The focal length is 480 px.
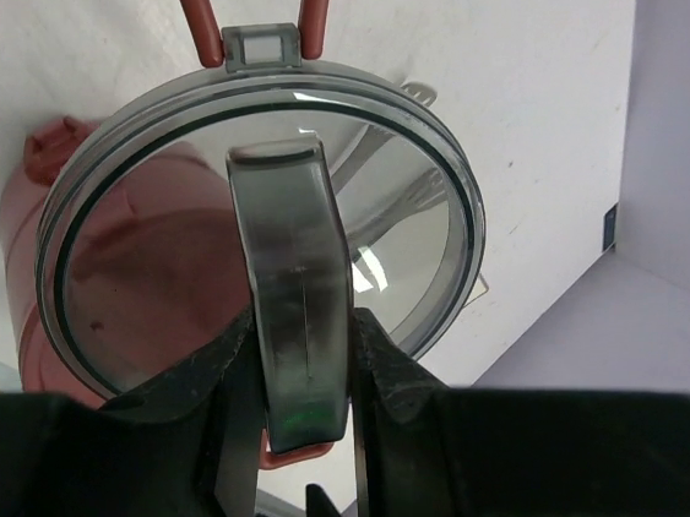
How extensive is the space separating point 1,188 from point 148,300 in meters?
0.19

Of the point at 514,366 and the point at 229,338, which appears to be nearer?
the point at 229,338

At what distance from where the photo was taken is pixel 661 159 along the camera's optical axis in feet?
2.31

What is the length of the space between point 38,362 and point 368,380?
16.9 cm

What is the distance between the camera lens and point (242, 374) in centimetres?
9.6

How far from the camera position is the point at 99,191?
12.1 centimetres

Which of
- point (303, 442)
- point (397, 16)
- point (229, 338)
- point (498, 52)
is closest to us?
point (229, 338)

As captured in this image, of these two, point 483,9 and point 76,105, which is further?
point 483,9

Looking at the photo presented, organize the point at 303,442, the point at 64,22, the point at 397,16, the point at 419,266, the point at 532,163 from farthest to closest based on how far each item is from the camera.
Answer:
the point at 532,163, the point at 397,16, the point at 64,22, the point at 419,266, the point at 303,442

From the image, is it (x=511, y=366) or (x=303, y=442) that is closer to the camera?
(x=303, y=442)

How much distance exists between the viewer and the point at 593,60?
1.849ft

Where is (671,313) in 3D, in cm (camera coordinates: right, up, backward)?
(54.2, -9.1, -81.7)

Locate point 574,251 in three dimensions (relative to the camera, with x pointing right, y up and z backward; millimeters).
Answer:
(387, 12, -825)

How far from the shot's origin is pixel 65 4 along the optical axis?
0.25 m

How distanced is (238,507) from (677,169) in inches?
31.30

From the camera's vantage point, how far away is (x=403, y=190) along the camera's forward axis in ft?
0.57

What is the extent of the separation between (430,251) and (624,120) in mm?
638

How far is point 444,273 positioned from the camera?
19.7 centimetres

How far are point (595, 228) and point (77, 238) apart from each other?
85.9 centimetres

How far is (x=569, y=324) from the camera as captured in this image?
2.832ft

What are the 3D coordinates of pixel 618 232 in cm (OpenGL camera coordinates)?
(49.4, 4.8, -88.3)

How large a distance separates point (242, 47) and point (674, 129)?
0.71 m

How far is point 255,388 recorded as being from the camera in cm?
11.3
